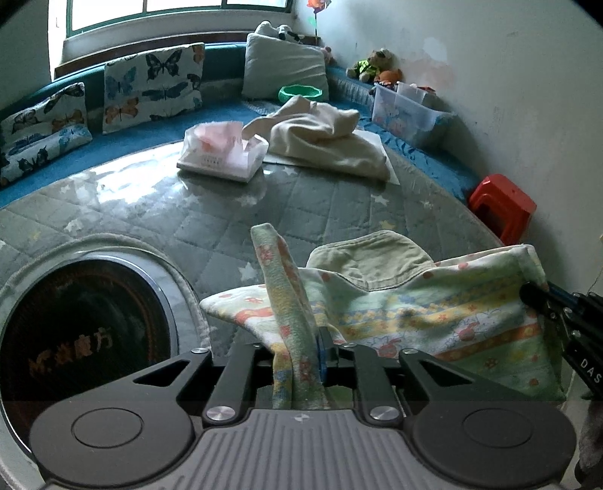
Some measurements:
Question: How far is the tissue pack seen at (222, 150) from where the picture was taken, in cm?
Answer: The depth is 34.8 cm.

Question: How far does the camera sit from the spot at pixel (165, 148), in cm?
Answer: It's about 41.5 cm away.

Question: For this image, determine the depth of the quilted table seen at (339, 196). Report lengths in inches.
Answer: 15.1 in from the camera.

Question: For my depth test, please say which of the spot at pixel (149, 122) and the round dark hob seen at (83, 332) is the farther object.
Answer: The spot at pixel (149, 122) is the more distant one.

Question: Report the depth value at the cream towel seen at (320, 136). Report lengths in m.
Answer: Its depth is about 0.432 m.

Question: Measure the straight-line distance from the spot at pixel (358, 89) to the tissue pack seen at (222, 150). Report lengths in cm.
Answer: It comes to 158.1 cm.

